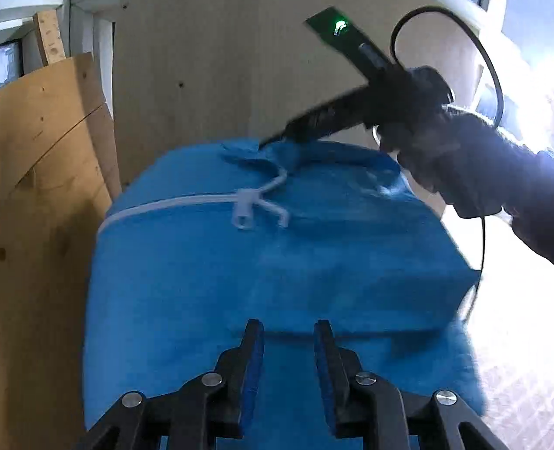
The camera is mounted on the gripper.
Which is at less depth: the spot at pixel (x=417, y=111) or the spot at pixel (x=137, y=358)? the spot at pixel (x=137, y=358)
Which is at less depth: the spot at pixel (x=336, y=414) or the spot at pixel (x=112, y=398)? the spot at pixel (x=336, y=414)
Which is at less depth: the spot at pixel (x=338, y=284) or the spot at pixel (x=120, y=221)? the spot at pixel (x=338, y=284)
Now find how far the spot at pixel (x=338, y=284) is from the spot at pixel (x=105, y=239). 0.159 m
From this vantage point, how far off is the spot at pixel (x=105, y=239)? 0.163 m
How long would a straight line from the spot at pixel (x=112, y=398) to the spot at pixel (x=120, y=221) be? 0.122 m
